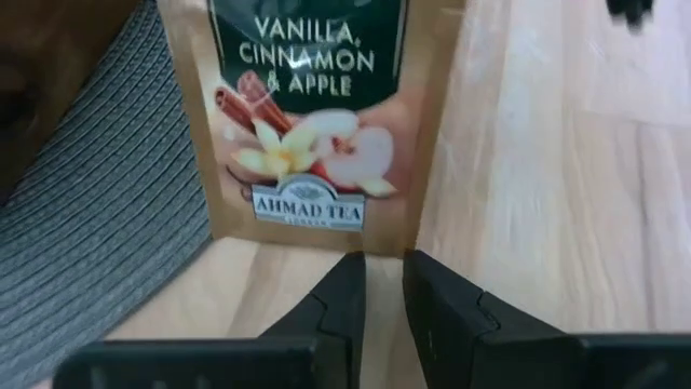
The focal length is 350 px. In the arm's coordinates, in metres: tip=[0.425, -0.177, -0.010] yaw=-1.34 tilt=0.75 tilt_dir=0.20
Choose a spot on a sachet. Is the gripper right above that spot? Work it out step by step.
Sachet: at (308, 119)
Spot straight below the gripper: (380, 259)
Gap right in the picture ≈ -0.020 m
Gap up in the picture ≈ 0.020 m
Picture right, in the arm's axes = (cos(yaw), sin(yaw)) = (cos(-1.34), sin(-1.34)) = (0.229, -0.973)
Picture up, in the arm's axes = (-sin(yaw), cos(yaw)) = (0.973, 0.229)
Move = gap right × picture right + gap up × picture up = -0.020 × (0.229, -0.973) + 0.020 × (0.973, 0.229) = (0.015, 0.024) m
Target = tip + move = (0.425, -0.177) + (0.015, 0.024) = (0.440, -0.153) m
Length of the move = √(0.015² + 0.024²) = 0.028 m
Lined up (within 0.02 m)? 0.028 ≥ 0.02, so no
